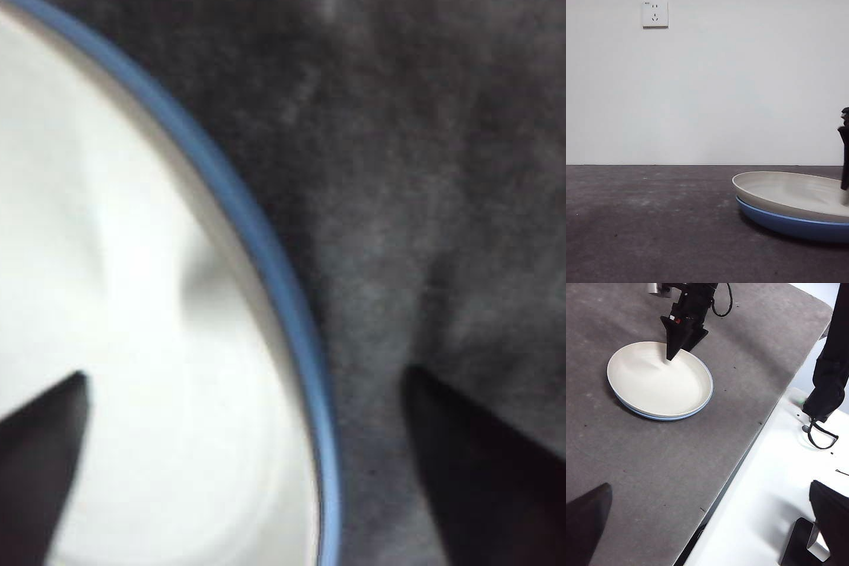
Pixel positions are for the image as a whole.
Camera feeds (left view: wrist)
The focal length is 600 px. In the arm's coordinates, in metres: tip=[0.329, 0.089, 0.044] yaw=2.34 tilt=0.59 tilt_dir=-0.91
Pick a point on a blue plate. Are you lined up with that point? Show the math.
Blue plate: pixel (276, 287)
Spot straight below the gripper: (266, 376)
Error right in the image ≈ 0.011 m
Error up in the image ≈ 0.028 m
Image right, in the arm's axes = (cos(yaw), sin(yaw)) = (cos(2.34), sin(2.34)) = (-0.696, 0.718)
Image up, in the arm's axes = (-sin(yaw), cos(yaw)) = (-0.718, -0.696)
Move = error right × image right + error up × image up = 0.011 × (-0.696, 0.718) + 0.028 × (-0.718, -0.696) = (-0.028, -0.012) m
Target = tip + move = (0.329, 0.089) + (-0.028, -0.012) = (0.301, 0.077) m
Distance to move = √((-0.028)² + (-0.012)²) = 0.030 m
Lined up (within 0.02 m)? 0.030 ≥ 0.02, so no
